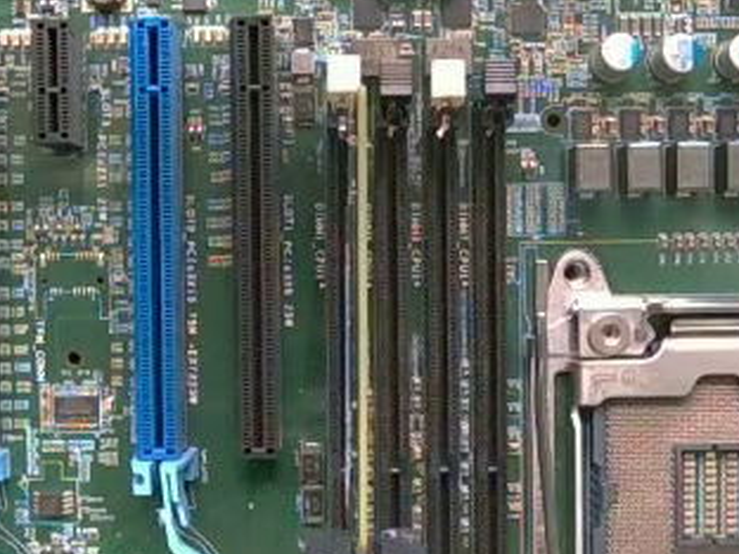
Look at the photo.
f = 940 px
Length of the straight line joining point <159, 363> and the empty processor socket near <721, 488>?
about 12.2 centimeters
